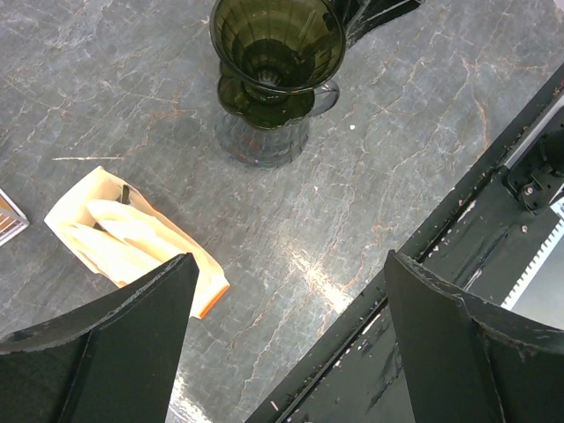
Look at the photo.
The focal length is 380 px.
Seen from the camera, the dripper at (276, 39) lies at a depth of 35.5cm.
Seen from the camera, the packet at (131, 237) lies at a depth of 29.5cm.
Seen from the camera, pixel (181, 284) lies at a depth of 12.9cm.
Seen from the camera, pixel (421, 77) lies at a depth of 53.0cm.
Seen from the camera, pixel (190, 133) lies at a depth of 44.0cm.
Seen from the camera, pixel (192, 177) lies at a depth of 42.9cm.
